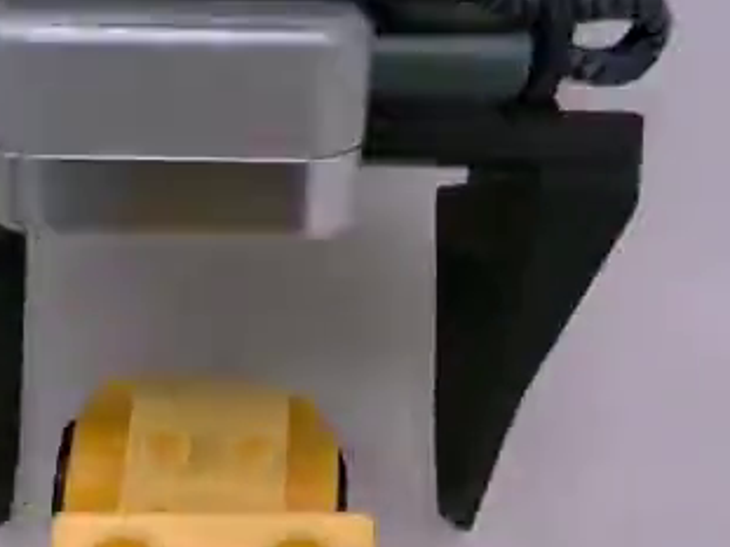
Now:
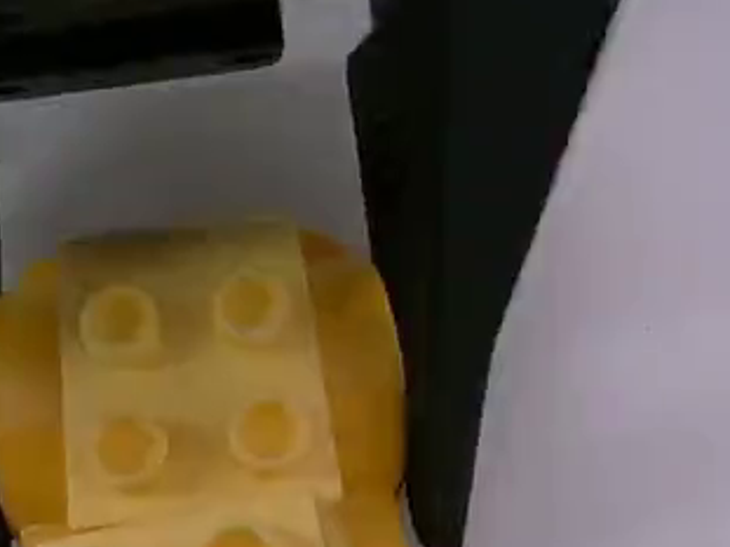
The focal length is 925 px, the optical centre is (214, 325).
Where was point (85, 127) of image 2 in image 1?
[109, 271]
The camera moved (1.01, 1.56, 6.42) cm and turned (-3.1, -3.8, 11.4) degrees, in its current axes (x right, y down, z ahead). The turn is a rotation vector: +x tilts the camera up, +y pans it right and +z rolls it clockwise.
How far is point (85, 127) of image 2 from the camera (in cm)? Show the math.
Match in image 1: (109, 271)
Lens distortion: small
Corrected for the turn = (109, 271) rotated by (3.1, 3.8, -11.4) degrees = (157, 237)
Shift in y = 237 − 127 = 110 px
Pixels from centre = 237 − 325 = -88 px
Depth = (focal length × move down − pixels from centre × move ahead) / shift = (925 × 1.56 − (-88) × 6.42) / 110 = (1443 − (-564.96)) / 110 = 2007.96 / 110 = 18.3 cm
